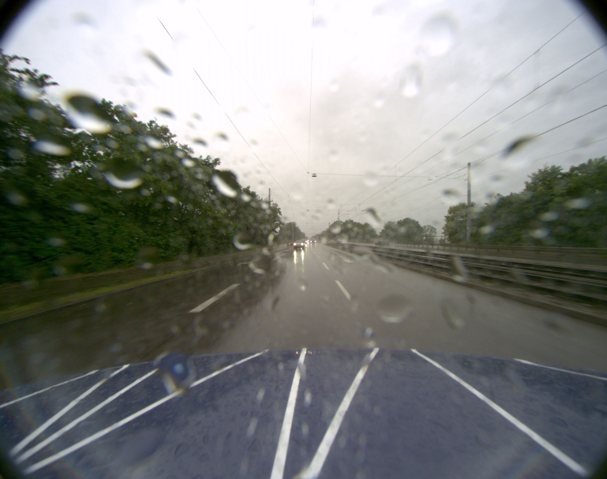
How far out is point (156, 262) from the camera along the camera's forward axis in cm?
1374

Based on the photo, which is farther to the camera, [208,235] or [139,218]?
[208,235]

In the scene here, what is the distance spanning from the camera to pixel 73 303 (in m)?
5.79

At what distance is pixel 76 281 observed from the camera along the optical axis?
8.99 meters

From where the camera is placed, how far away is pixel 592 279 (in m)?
6.53

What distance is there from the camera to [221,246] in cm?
2068

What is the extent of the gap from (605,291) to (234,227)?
74.3ft

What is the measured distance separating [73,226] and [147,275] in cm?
358

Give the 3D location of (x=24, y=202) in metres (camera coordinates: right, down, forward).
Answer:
(-10.78, -1.51, 8.18)

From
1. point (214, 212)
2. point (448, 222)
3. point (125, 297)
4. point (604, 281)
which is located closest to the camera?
point (125, 297)

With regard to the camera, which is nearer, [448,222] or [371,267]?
[371,267]

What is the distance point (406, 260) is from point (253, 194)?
2540 cm

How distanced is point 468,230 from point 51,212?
139 feet

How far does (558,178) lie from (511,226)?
5991mm

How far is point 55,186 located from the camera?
9580 millimetres

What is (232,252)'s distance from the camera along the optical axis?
23429mm

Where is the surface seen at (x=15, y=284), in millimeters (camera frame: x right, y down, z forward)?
(-10631, 1558, 7844)

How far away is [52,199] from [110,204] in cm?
414

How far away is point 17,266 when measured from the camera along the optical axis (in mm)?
7564

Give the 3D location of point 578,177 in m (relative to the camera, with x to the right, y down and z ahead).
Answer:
(24.35, -5.69, 18.97)

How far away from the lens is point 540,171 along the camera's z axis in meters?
23.5

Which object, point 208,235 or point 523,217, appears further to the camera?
point 523,217

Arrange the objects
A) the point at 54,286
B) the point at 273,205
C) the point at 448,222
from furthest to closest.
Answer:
the point at 273,205, the point at 448,222, the point at 54,286
